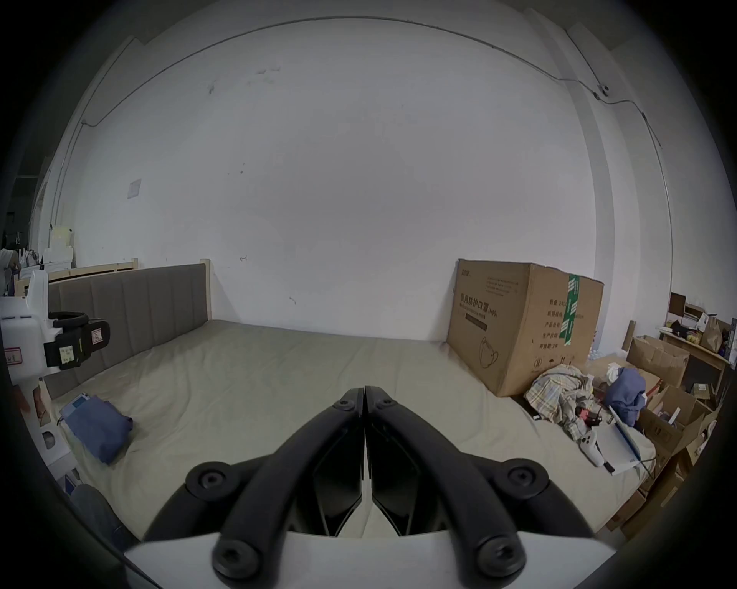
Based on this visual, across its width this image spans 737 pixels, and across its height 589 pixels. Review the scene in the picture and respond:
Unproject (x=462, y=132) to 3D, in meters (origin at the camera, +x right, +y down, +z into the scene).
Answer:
(0.593, -1.024, 1.042)

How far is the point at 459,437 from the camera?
471 millimetres

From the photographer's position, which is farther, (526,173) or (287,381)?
(526,173)

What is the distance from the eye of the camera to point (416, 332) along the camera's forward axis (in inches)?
49.60

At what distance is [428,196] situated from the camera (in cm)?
112.4

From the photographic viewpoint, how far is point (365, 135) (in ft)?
3.47

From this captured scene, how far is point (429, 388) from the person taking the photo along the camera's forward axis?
2.379ft

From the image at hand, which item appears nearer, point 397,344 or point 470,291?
point 470,291

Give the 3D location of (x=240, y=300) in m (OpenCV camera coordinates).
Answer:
(-0.790, 0.034, 1.204)

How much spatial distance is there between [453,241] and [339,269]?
66.7cm

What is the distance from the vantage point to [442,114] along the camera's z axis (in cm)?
101.9

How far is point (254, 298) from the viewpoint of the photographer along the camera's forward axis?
3.955ft

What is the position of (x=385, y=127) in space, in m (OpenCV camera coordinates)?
(0.098, -0.995, 1.047)

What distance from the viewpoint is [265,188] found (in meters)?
1.10

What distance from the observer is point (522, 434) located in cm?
44.6

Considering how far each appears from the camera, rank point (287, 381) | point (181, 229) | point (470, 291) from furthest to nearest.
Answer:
1. point (181, 229)
2. point (470, 291)
3. point (287, 381)

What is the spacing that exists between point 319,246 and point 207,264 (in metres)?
0.76

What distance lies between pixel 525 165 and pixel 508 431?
5.126 feet

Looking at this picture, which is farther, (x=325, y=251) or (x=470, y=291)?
(x=325, y=251)

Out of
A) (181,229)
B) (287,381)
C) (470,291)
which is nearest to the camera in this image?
(287,381)

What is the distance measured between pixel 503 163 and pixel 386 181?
2.649 feet

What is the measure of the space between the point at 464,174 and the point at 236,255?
1457 millimetres

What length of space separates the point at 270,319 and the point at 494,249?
56.30 inches
